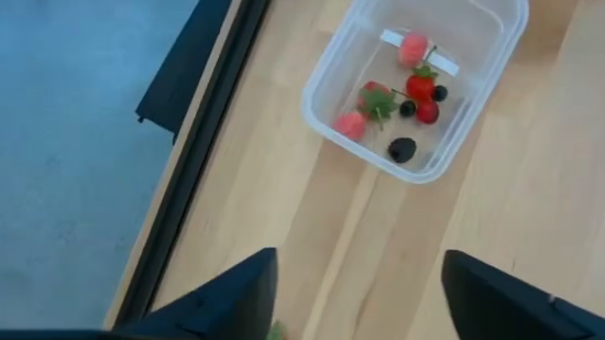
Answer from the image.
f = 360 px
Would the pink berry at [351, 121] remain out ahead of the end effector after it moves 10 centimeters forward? Yes.
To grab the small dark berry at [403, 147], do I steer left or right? My answer: right.
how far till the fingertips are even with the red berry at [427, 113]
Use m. 0.259 meters from the fingertips.
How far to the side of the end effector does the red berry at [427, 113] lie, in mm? For the red berry at [427, 113]: 85 millimeters right.
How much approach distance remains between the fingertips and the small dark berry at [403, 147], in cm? 24.3 centimeters or so.
